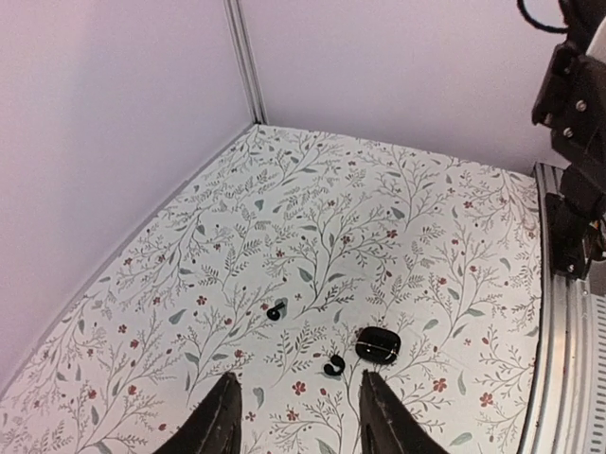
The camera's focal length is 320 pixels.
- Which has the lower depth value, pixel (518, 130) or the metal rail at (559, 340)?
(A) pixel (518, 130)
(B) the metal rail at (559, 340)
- (B)
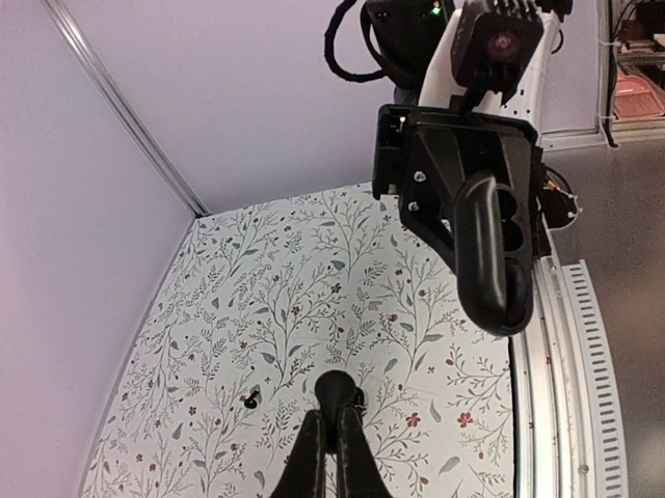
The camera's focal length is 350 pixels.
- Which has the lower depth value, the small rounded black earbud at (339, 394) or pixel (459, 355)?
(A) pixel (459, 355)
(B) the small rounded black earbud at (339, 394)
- (B)
